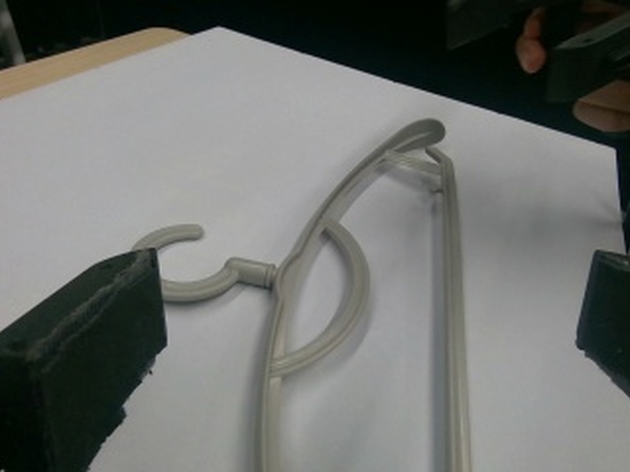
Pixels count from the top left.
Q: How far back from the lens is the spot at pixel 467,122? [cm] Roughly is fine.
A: Close to 44 cm.
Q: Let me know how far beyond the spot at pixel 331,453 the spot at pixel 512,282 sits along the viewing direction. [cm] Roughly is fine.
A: The spot at pixel 512,282 sits 9 cm further back.
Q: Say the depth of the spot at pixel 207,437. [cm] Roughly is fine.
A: I'd estimate 18 cm.
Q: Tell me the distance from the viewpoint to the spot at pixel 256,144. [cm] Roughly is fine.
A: 36 cm or so.
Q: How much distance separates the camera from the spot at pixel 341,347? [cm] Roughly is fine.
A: The spot at pixel 341,347 sits about 23 cm away.
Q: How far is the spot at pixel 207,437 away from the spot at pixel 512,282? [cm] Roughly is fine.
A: It comes to 20 cm.
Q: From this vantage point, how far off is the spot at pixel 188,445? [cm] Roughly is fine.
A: Depth: 18 cm.
